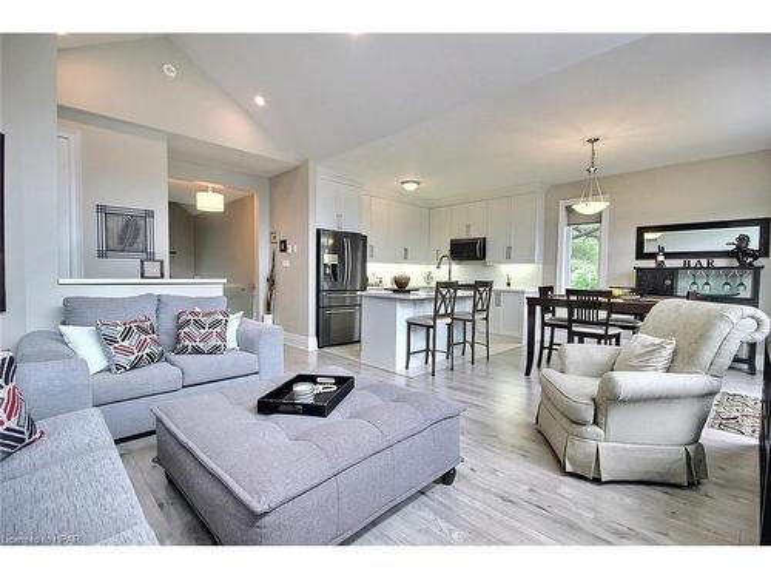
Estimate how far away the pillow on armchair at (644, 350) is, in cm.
206.8
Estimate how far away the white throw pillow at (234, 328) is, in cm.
299.2
